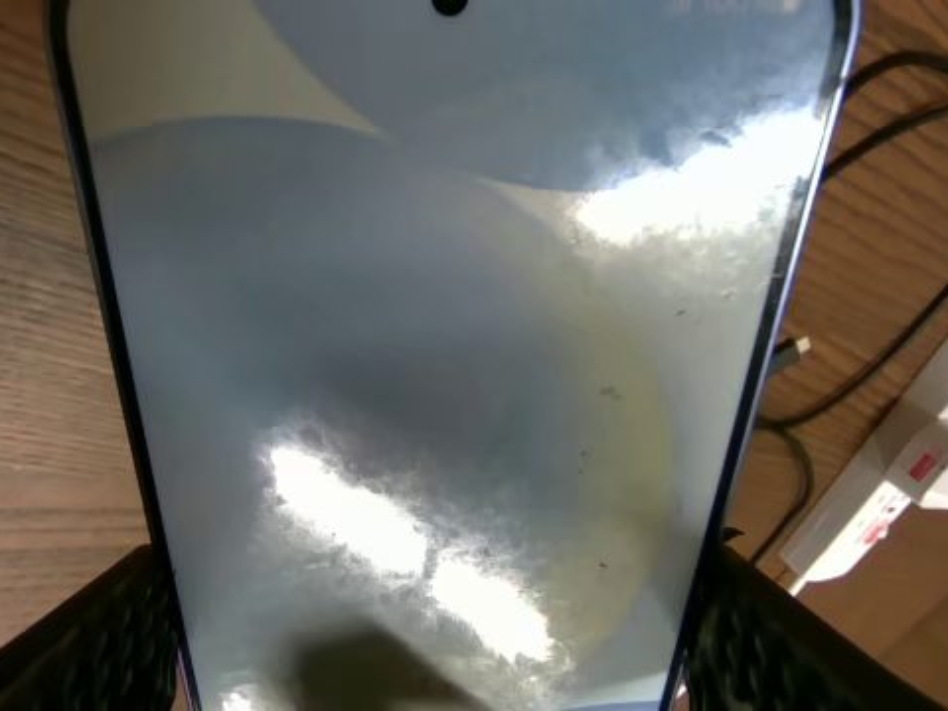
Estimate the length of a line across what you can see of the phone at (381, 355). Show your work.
True size: about 7.5 cm
Endpoints: (113, 355), (767, 355)
Apparent size = 767 - 113 = 654 px
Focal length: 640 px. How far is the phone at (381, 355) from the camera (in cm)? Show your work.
Distance from the camera = focal length * true size / apparent size = 640 * 7.5 / 654 = 7.3 cm
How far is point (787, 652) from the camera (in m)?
0.067
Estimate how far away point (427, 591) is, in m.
0.088
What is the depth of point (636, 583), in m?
0.087
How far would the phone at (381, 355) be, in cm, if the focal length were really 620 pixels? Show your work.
Distance from the camera = focal length * true size / apparent size = 620 * 7.5 / 654 = 7.1 cm
